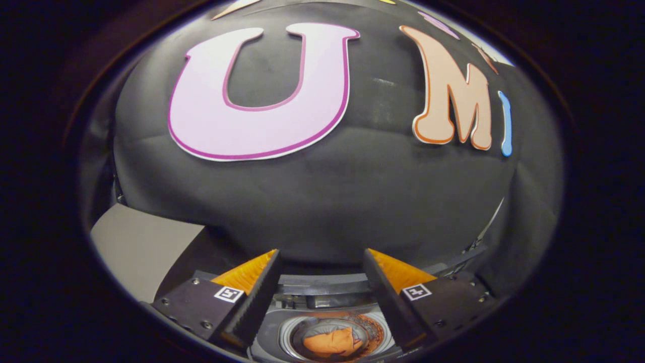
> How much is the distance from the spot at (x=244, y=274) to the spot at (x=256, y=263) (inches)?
approx 0.8 inches
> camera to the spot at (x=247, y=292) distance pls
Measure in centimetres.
The depth is 7.4 centimetres.
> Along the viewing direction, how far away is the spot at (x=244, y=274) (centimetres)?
Looks like 9.6 centimetres.
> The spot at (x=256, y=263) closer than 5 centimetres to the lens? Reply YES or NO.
NO
